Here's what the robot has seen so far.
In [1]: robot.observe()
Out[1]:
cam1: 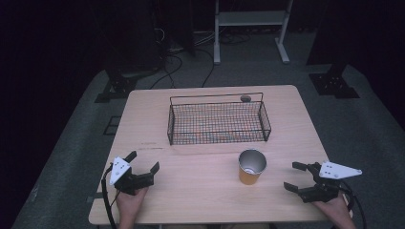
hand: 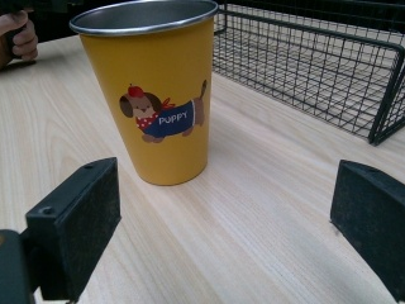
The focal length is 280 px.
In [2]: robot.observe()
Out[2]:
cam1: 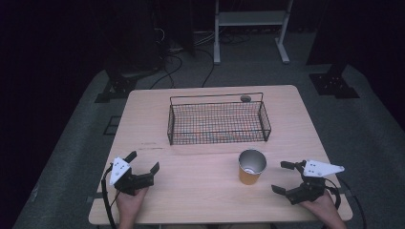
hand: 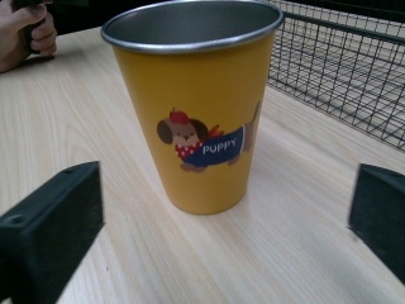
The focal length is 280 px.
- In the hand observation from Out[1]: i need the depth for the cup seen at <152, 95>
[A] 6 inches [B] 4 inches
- [A]
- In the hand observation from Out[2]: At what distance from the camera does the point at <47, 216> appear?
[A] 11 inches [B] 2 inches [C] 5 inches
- [B]
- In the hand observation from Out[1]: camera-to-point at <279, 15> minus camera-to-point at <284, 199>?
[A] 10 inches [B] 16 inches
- [B]
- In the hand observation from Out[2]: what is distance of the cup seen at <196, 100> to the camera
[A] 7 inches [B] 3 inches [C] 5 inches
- [C]
